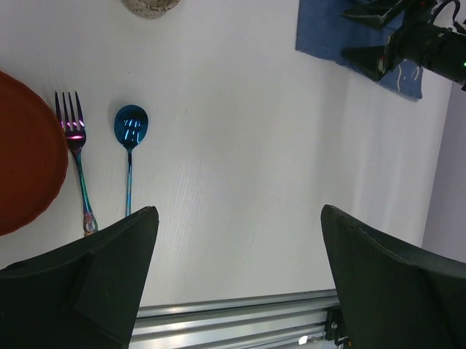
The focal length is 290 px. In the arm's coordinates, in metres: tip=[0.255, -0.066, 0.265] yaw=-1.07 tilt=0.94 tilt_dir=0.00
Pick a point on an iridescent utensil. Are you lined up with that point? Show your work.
Iridescent utensil: at (132, 119)
Spot straight below the gripper: (133, 177)
Gap right in the picture ≈ -0.004 m
Gap up in the picture ≈ 0.070 m
Picture right, in the arm's axes = (cos(yaw), sin(yaw)) = (cos(-1.07), sin(-1.07)) = (0.480, -0.877)
Picture up, in the arm's axes = (-sin(yaw), cos(yaw)) = (0.877, 0.480)
Move = gap right × picture right + gap up × picture up = -0.004 × (0.480, -0.877) + 0.070 × (0.877, 0.480) = (0.059, 0.037) m
Goal = tip + move = (0.255, -0.066) + (0.059, 0.037) = (0.314, -0.029) m
Distance to move = √(0.059² + 0.037²) = 0.070 m
Lined up (within 0.02 m)? 0.070 ≥ 0.02, so no
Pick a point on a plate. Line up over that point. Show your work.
Plate: at (33, 143)
Spot straight below the gripper: (133, 177)
Gap right in the picture ≈ -0.103 m
Gap up in the picture ≈ 0.043 m
Picture right, in the arm's axes = (cos(yaw), sin(yaw)) = (cos(-1.07), sin(-1.07)) = (0.480, -0.877)
Picture up, in the arm's axes = (-sin(yaw), cos(yaw)) = (0.877, 0.480)
Move = gap right × picture right + gap up × picture up = -0.103 × (0.480, -0.877) + 0.043 × (0.877, 0.480) = (-0.012, 0.111) m
Goal = tip + move = (0.255, -0.066) + (-0.012, 0.111) = (0.243, 0.045) m
Distance to move = √((-0.012)² + 0.111²) = 0.112 m
Lined up to begin with (within 0.02 m)? 0.112 ≥ 0.02, so no
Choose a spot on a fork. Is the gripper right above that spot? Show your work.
Fork: at (75, 130)
Spot straight below the gripper: (133, 177)
Gap right in the picture ≈ -0.063 m
Gap up in the picture ≈ 0.057 m
Picture right, in the arm's axes = (cos(yaw), sin(yaw)) = (cos(-1.07), sin(-1.07)) = (0.480, -0.877)
Picture up, in the arm's axes = (-sin(yaw), cos(yaw)) = (0.877, 0.480)
Move = gap right × picture right + gap up × picture up = -0.063 × (0.480, -0.877) + 0.057 × (0.877, 0.480) = (0.020, 0.083) m
Goal = tip + move = (0.255, -0.066) + (0.020, 0.083) = (0.275, 0.017) m
Distance to move = √(0.020² + 0.083²) = 0.085 m
Lined up (within 0.02 m)? 0.085 ≥ 0.02, so no
